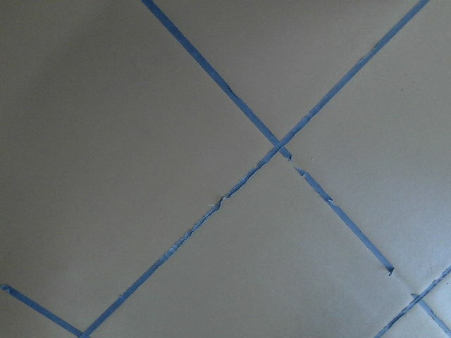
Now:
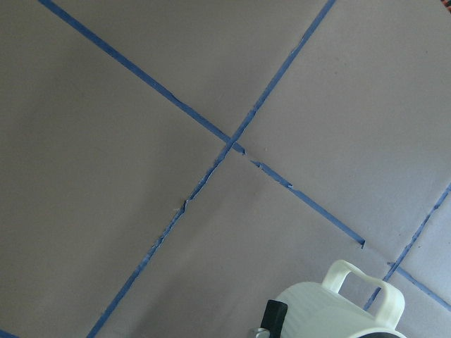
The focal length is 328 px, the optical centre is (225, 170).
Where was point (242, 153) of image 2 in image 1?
[288, 159]
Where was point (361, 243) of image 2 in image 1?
[390, 270]
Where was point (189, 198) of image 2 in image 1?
[226, 196]
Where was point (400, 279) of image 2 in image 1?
[420, 312]
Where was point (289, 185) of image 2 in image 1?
[330, 199]
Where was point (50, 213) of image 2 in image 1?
[85, 188]
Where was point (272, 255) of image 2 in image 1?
[297, 267]
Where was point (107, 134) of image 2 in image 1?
[155, 117]
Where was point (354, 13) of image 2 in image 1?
[434, 29]
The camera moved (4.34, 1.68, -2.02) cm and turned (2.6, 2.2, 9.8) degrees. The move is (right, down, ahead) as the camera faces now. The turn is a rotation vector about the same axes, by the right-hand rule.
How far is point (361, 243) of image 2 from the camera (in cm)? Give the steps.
Same point in image 1: (390, 270)
Lens distortion: small
Without the rotation = (390, 270) rotated by (-2.6, -2.2, -9.8) degrees = (392, 256)
Parallax in x = 392 - 361 = 31 px
Pixels from centre = 392 - 225 = 167 px
Depth = (focal length × move right - pixels from centre × move ahead) / parallax = (328 × 4.34 - 167 × (-2.02)) / 31 = (1423.52 - (-337.34)) / 31 = 1760.86 / 31 = 56.8 cm
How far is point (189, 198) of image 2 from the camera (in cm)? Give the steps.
Same point in image 1: (226, 196)
Lens distortion: small
Without the rotation = (226, 196) rotated by (-2.6, -2.2, -9.8) degrees = (219, 212)
Parallax in x = 219 - 189 = 30 px
Pixels from centre = 219 - 225 = -6 px
Depth = (focal length × move right - pixels from centre × move ahead) / parallax = (328 × 4.34 - (-6) × (-2.02)) / 30 = (1423.52 - 12.12) / 30 = 1411.4 / 30 = 47.0 cm
